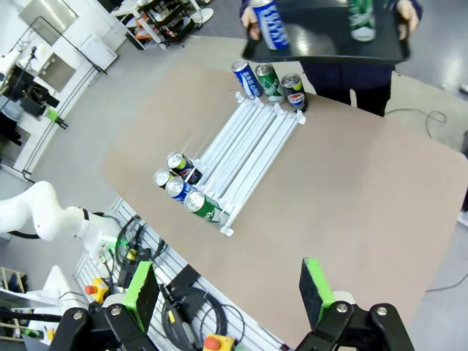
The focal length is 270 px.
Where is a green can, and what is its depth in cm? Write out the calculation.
Pixel: (197, 202)
Opposite edges: (201, 216), (212, 199)
Span in pixels = √((212 - 201)² + (216 - 199)²) = 20 px
Physical span ≈ 4.6 cm
Depth = focal length × physical span / span in pixels = 270 × 4.6 / 20 = 62.1 cm
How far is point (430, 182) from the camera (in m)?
0.50
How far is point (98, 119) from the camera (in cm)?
306.3
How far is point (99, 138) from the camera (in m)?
2.85
